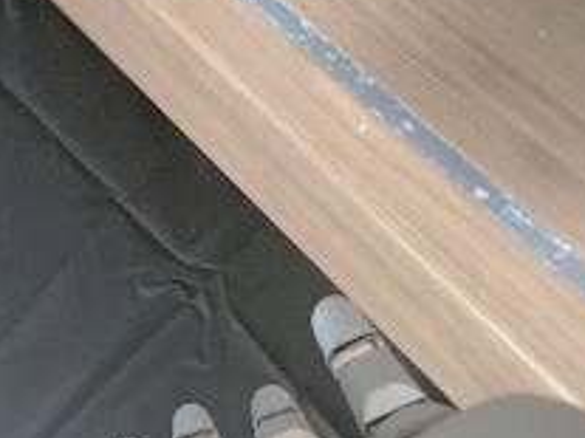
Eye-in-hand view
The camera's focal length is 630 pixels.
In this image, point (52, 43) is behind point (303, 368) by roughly 9.7 cm.
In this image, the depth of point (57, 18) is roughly 62.8 cm.
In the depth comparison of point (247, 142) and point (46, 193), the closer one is point (247, 142).
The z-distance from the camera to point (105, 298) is 53.9 cm.
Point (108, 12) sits 49.9 cm from the camera.
